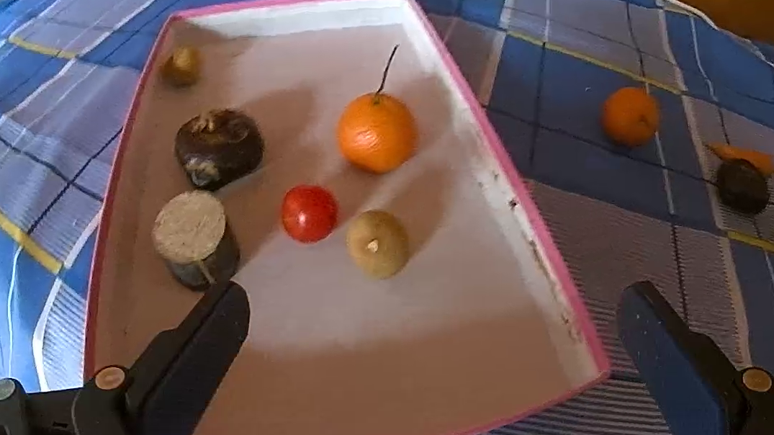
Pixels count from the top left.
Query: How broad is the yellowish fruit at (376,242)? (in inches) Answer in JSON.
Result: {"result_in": 1.1}
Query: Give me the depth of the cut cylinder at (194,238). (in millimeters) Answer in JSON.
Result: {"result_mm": 159}
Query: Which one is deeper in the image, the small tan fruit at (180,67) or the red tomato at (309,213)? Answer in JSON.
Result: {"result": "small tan fruit"}
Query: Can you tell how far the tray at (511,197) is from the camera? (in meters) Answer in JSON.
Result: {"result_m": 0.201}
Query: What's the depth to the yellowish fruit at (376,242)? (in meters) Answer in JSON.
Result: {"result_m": 0.174}
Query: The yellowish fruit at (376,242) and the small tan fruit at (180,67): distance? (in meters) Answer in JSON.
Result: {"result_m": 0.185}
